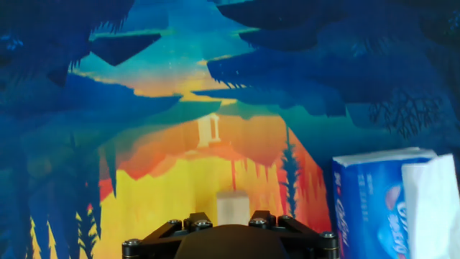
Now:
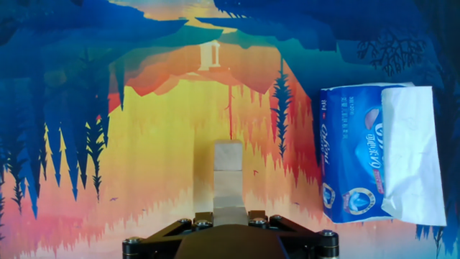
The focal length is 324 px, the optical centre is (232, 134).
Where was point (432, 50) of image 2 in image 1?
[449, 108]
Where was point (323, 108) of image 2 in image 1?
[337, 183]
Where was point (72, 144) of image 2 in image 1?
[62, 238]
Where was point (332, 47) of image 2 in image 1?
[341, 112]
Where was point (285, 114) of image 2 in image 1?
[295, 188]
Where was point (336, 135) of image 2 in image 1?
[354, 216]
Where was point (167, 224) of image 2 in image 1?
out of view
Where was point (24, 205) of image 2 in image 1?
out of view
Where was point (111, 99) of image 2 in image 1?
[102, 186]
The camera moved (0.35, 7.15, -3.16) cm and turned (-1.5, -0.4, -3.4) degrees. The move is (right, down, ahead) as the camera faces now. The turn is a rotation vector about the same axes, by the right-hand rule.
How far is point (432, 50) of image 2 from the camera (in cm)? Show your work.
In image 1: (449, 108)
Lens distortion: small
Corrected for the turn = (449, 108) rotated by (1.5, 0.4, 3.4) degrees = (454, 112)
Parallax in y = 112 − 50 = 62 px
Pixels from centre = 112 − 134 = -22 px
Depth = (focal length × move down − pixels from centre × move ahead) ÷ parallax = (324 × 7.15 − (-22) × (-3.16)) ÷ 62 = (2316.6 − 69.52) ÷ 62 = 2247.08 ÷ 62 = 36.2 cm
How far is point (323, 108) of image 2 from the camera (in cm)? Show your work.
In image 1: (337, 183)
Lens distortion: small
Corrected for the turn = (337, 183) rotated by (1.5, 0.4, 3.4) degrees = (336, 181)
Parallax in y = 181 − 108 = 73 px
Pixels from centre = 181 − 134 = 47 px
Depth = (focal length × move down − pixels from centre × move ahead) ÷ parallax = (324 × 7.15 − 47 × (-3.16)) ÷ 73 = (2316.6 − (-148.52)) ÷ 73 = 2465.12 ÷ 73 = 33.8 cm
